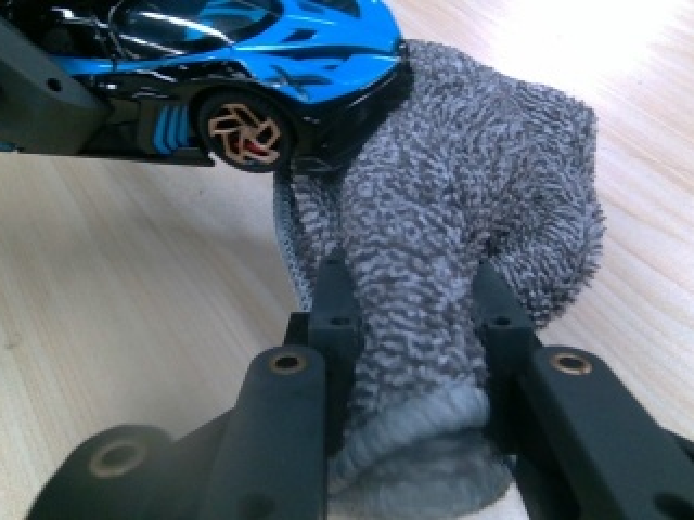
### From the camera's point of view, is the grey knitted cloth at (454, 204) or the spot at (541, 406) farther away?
The grey knitted cloth at (454, 204).

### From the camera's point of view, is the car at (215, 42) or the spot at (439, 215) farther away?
The car at (215, 42).

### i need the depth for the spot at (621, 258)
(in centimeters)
Approximately 18.3 centimeters.

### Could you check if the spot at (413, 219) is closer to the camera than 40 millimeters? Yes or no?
No.

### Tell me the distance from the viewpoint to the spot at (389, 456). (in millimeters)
Approximately 70 millimeters.

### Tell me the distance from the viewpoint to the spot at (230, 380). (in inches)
Approximately 6.2 inches.

